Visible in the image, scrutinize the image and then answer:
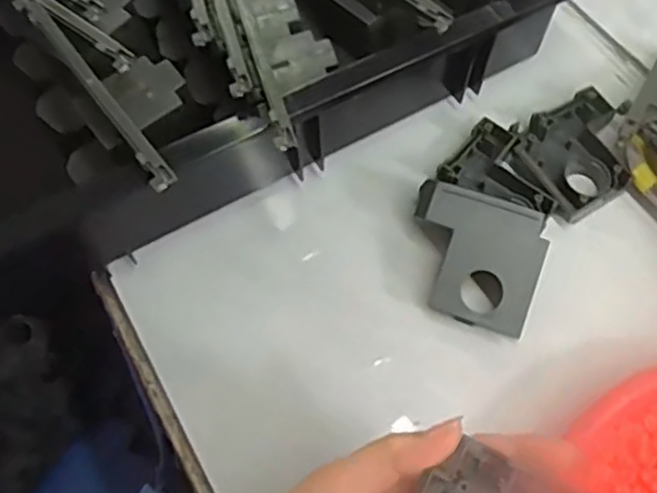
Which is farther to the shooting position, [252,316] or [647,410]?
[252,316]

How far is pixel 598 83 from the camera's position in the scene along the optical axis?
50.1cm

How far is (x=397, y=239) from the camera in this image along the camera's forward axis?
0.45 metres

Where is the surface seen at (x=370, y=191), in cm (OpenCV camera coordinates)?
(3.0, -3.9, 46.5)

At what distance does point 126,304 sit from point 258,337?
0.08 metres

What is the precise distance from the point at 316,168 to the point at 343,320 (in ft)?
0.34

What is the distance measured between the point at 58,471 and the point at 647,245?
73.3cm

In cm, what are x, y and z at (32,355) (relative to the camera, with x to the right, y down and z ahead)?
(-34.2, 12.0, 88.4)

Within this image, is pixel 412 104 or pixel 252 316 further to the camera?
pixel 412 104

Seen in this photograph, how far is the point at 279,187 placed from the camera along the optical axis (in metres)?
0.47

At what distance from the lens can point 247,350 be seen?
0.43 meters

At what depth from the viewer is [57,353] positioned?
851 mm

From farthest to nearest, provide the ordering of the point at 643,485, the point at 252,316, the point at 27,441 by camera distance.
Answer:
1. the point at 27,441
2. the point at 252,316
3. the point at 643,485

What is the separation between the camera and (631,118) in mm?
435

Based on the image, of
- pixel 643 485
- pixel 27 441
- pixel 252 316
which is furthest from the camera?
pixel 27 441

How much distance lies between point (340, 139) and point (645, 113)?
209 mm

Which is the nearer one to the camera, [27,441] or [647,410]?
[647,410]

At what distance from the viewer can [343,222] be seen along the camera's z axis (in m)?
0.46

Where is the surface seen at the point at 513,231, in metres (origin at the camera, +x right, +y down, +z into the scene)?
(0.111, -0.010, 0.402)

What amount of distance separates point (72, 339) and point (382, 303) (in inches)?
20.90

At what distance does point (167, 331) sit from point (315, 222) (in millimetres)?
110

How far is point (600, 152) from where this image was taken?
46.1cm

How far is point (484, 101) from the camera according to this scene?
49.1 centimetres
